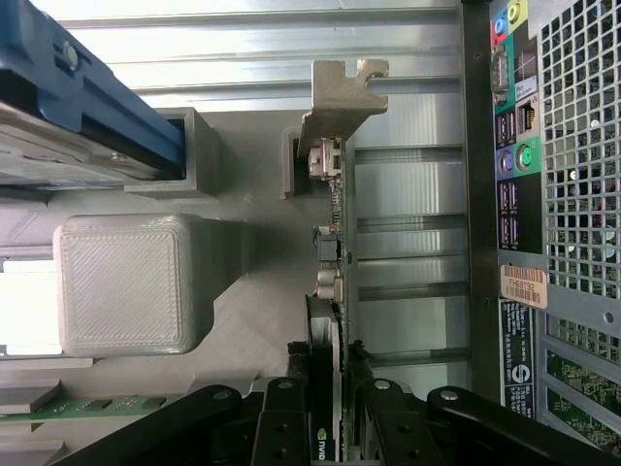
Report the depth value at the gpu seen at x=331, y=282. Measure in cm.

about 15.2 centimeters

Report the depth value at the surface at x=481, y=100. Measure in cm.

about 20.2 centimeters

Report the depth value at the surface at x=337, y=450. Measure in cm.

about 13.3 centimeters

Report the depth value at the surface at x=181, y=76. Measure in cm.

about 21.7 centimeters

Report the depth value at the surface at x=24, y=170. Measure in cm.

about 14.2 centimeters

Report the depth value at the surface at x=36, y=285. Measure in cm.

about 19.4 centimeters

